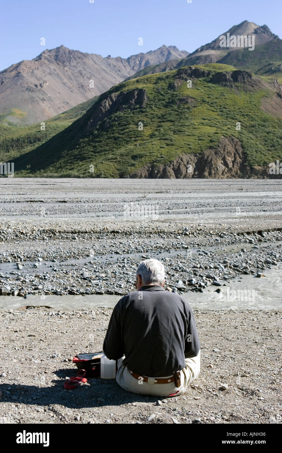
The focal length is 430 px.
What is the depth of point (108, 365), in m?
5.055
